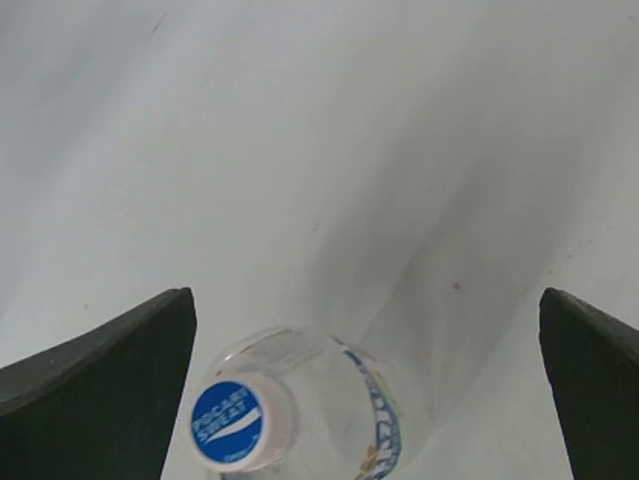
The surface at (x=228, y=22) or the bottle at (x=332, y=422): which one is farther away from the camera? surface at (x=228, y=22)
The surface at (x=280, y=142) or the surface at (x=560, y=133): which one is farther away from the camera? surface at (x=280, y=142)
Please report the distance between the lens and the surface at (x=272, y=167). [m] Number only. 0.438
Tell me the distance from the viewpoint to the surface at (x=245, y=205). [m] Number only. 0.437
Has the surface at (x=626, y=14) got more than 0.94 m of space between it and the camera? no
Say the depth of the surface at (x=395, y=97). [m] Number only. 0.420
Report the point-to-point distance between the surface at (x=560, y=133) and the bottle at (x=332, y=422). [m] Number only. 0.256
